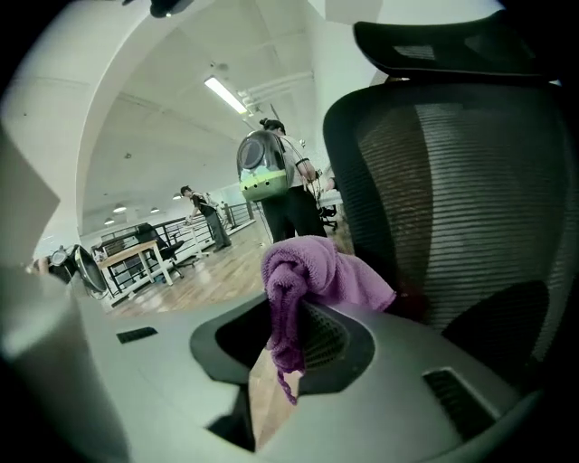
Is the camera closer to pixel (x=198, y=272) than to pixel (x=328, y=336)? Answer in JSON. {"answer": false}
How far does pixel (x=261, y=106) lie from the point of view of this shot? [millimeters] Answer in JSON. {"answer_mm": 2315}
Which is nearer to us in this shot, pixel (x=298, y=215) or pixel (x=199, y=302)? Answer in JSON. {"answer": "pixel (x=298, y=215)"}
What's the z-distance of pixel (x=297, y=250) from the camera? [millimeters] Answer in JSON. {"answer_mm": 96}
